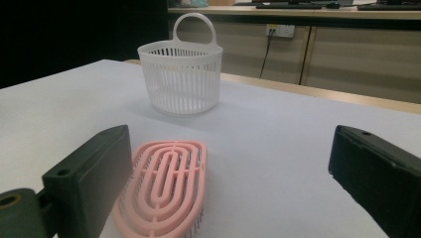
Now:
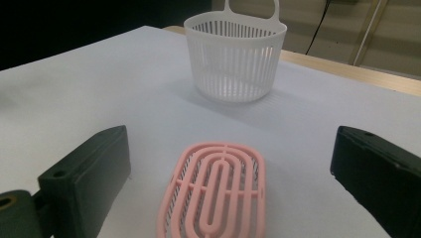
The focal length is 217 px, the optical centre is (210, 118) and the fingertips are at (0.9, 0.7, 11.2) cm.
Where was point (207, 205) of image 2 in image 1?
[157, 183]
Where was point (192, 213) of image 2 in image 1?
[144, 191]
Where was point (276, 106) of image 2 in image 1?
[222, 115]
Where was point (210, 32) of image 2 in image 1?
[162, 57]
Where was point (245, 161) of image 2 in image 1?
[192, 150]
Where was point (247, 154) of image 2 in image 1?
[194, 145]
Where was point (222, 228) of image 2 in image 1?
[171, 199]
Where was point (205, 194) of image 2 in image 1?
[156, 176]
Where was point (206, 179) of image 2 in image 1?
[157, 166]
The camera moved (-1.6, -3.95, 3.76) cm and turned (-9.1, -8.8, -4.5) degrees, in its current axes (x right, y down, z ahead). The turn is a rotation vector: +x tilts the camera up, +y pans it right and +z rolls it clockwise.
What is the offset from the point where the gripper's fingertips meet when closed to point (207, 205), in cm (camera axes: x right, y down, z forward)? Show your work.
In image 1: (157, 183)
Lens distortion: small
Corrected for the turn = (157, 183) rotated by (9.1, 8.8, 4.5) degrees = (189, 143)
Shift in y = 143 - 205 = -62 px
Pixels from centre = 143 - 118 = 25 px
Depth = (focal length * move down - pixels from centre * move ahead) / shift = (217 * (-3.95) - 25 * 3.76) / (-62) = (-857.15 - 94) / (-62) = -951.15 / (-62) = 15.3 cm
Right of the camera = (x - centre x) * depth / focal length = (207 - 210) * 15.3 / 217 = -0.2 cm
Down from the camera = (y - centre y) * depth / focal length = (205 - 118) * 15.3 / 217 = 6.1 cm
From the fingertips = (right, down, depth) - fingertips = (-0.2, 6.1, 15.3) - (0.9, 0.7, 11.2) = (-1.1, 5.4, 4.1) cm
Between the fingers? no
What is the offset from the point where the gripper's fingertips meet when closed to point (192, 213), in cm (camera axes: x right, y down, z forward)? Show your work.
In image 1: (144, 191)
Lens distortion: small
Corrected for the turn = (144, 191) rotated by (9.1, 8.8, 4.5) degrees = (177, 149)
Shift in y = 149 - 213 = -64 px
Pixels from centre = 149 - 118 = 31 px
Depth = (focal length * move down - pixels from centre * move ahead) / shift = (217 * (-3.95) - 31 * 3.76) / (-64) = (-857.15 - 116.56) / (-64) = -973.71 / (-64) = 15.2 cm
Right of the camera = (x - centre x) * depth / focal length = (192 - 210) * 15.2 / 217 = -1.3 cm
Down from the camera = (y - centre y) * depth / focal length = (213 - 118) * 15.2 / 217 = 6.7 cm
From the fingertips = (right, down, depth) - fingertips = (-1.3, 6.7, 15.2) - (0.9, 0.7, 11.2) = (-2.2, 6.0, 4.0) cm
Between the fingers? no
